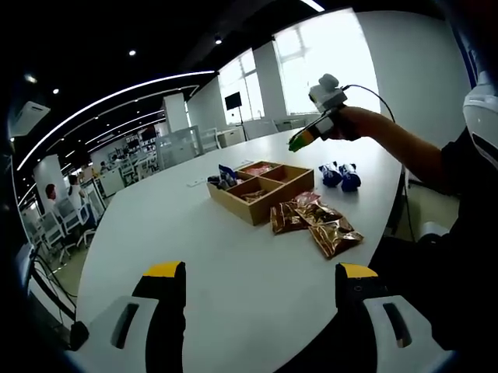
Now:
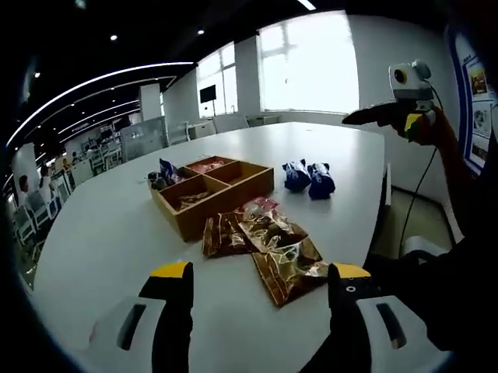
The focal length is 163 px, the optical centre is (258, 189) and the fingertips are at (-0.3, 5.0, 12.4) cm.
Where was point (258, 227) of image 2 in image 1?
[309, 211]
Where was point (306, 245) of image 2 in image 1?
[343, 222]
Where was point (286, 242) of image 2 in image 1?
[329, 219]
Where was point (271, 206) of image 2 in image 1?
[315, 197]
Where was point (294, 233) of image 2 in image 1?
[334, 214]
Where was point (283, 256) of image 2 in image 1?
[329, 227]
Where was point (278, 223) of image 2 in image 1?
[323, 208]
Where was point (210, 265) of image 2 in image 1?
[278, 238]
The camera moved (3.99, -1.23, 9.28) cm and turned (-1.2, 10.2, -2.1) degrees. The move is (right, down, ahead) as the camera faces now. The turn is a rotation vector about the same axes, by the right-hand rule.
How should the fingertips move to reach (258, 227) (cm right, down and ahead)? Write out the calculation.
In image 1: (309, 211)
Lens distortion: too large to triangulate
Estimated depth ≈ 20.7 cm
Right of the camera = (x - centre x) × depth / focal length = (258 - 258) × 20.7 / 163 = 0.0 cm
Down from the camera = (y - centre y) × depth / focal length = (227 - 189) × 20.7 / 163 = 4.8 cm
From the fingertips = (right, down, depth) - fingertips = (0.0, 4.8, 20.7) - (-0.3, 5.0, 12.4) = (0.3, -0.2, 8.3) cm
Would closing now pinch that exact spot? no
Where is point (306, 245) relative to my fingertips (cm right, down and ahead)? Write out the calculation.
In image 1: (343, 222)
Lens distortion: significant, but it mostly cancels in the depth
With the camera's turn undone = (343, 222) rotated by (1.2, -10.2, 2.1) degrees = (308, 219)
Parallax in y = 219 - 245 = -26 px
Pixels from centre = 219 - 189 = 30 px
Depth = (focal length × move down - pixels from centre × move ahead) / parallax = (163 × (-1.23) - 30 × 9.28) / (-26) = (-200.49 - 278.4) / (-26) = -478.89 / (-26) = 18.4 cm
Right of the camera ≈ 5.9 cm
Down from the camera ≈ 6.9 cm
From the fingertips = (right, down, depth) - fingertips = (5.9, 6.9, 18.4) - (-0.3, 5.0, 12.4) = (6.2, 1.9, 6.0) cm
Would closing now pinch that exact spot? no
